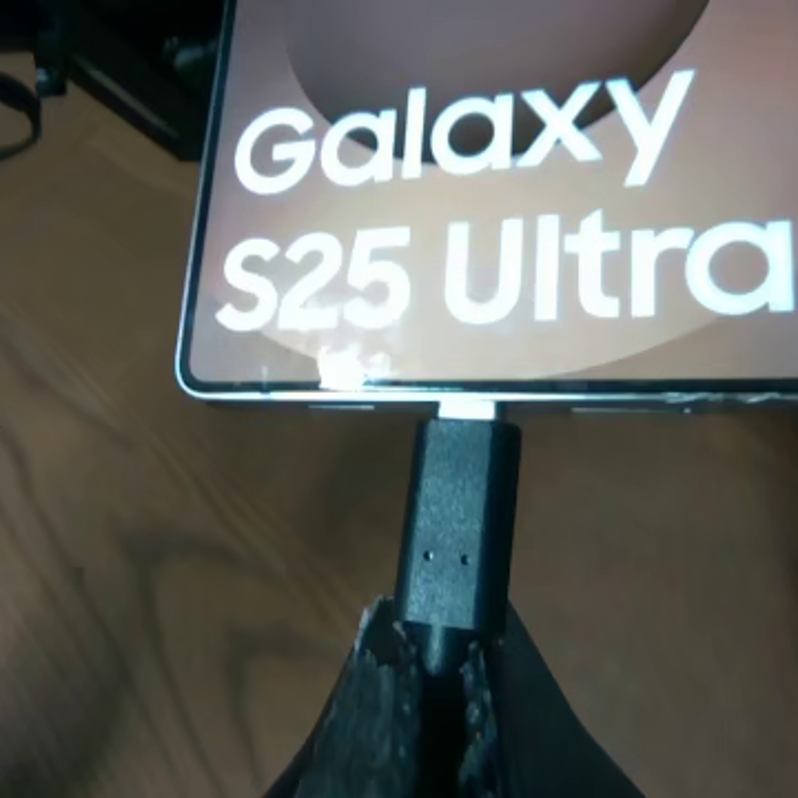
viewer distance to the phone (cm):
8.4
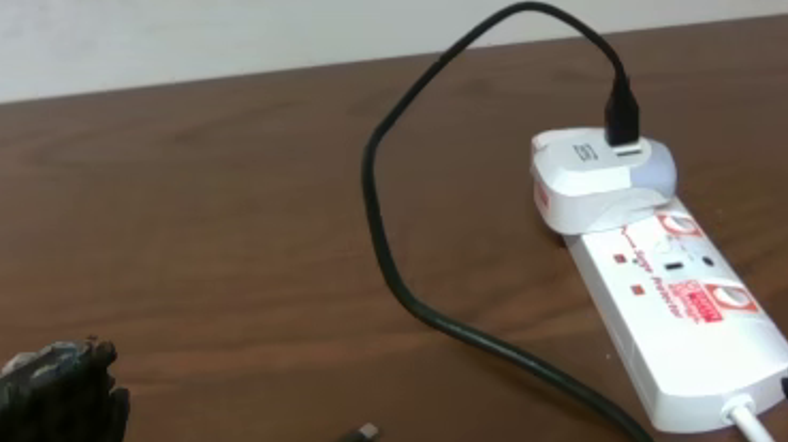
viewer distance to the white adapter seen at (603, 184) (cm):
34.0
